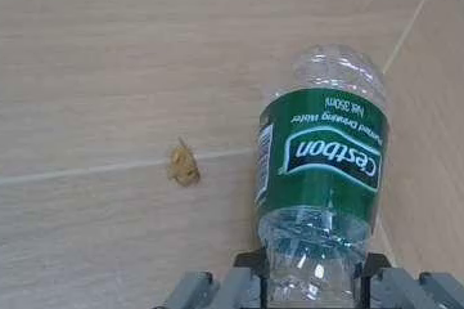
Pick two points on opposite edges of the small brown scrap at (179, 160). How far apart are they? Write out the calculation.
Real span: about 2.0 cm
Endpoints: (175, 146), (187, 185)
Span in the image = sqrt((187 - 175)^2 + (185 - 146)^2) = 41 px
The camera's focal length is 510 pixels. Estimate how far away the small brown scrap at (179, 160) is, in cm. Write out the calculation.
Distance from the camera = focal length * real span / span in the image = 510 * 2.0 / 41 = 24.9 cm
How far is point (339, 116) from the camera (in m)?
0.188
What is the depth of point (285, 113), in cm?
19.3
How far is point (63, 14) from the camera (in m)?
0.268
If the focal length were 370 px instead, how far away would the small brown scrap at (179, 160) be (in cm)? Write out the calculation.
Distance from the camera = focal length * real span / span in the image = 370 * 2.0 / 41 = 18.0 cm
